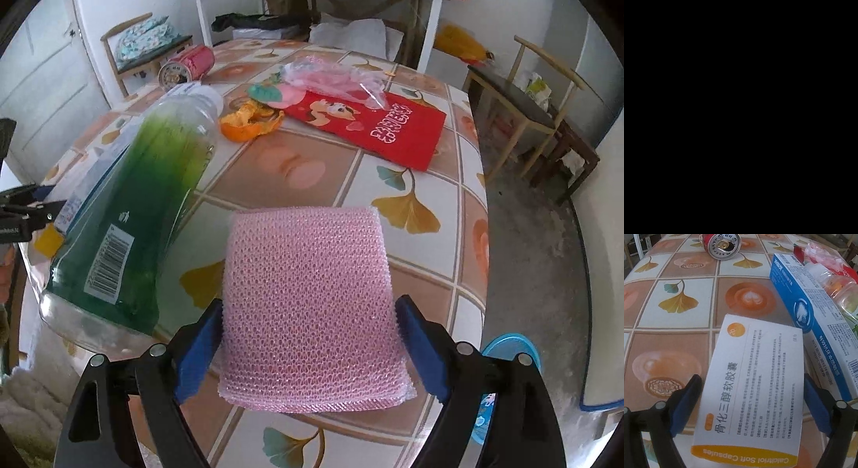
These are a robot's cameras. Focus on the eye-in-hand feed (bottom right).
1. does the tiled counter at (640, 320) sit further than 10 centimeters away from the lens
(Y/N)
Y.
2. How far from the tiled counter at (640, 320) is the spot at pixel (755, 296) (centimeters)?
15.2
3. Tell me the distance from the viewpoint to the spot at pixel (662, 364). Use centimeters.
12.6
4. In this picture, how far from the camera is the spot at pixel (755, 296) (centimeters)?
18.0
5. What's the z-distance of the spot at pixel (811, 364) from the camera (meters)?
0.141
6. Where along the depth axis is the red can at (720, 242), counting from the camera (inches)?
7.2
